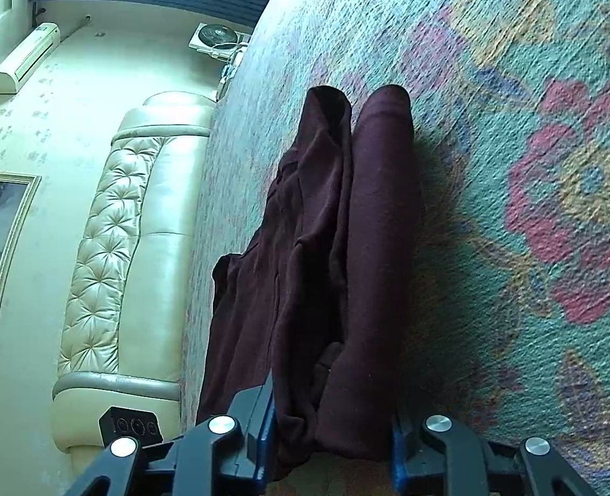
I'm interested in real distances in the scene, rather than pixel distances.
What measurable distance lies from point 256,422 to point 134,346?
1.265 m

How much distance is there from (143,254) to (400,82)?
4.486 feet

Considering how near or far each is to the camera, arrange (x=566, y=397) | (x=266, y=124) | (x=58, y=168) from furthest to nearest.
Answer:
(x=58, y=168)
(x=266, y=124)
(x=566, y=397)

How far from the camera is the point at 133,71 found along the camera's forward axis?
6.910ft

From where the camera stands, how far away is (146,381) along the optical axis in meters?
1.069

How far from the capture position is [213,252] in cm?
82.3

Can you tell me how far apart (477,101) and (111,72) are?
9.321ft

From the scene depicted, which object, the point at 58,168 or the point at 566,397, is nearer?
the point at 566,397

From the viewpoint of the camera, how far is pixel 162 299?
4.032 feet

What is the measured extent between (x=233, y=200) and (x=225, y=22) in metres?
2.712

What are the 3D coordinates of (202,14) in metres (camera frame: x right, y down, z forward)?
(-0.956, -2.124, 2.358)

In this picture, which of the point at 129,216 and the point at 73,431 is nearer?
the point at 73,431

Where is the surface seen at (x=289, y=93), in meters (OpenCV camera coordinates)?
(-0.024, -0.211, 0.420)

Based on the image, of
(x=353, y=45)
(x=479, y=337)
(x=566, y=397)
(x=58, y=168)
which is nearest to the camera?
(x=566, y=397)

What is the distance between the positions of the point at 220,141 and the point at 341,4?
0.975m

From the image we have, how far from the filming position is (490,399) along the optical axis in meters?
0.094

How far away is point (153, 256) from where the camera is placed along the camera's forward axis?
1313mm

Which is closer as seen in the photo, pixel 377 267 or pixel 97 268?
pixel 377 267

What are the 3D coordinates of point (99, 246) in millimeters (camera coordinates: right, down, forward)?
(-943, -31, 1317)

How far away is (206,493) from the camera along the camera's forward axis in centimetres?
5.1

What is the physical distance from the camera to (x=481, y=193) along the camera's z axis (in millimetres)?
114

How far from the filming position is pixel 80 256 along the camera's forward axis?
4.258 ft

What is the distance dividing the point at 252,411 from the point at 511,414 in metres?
0.085
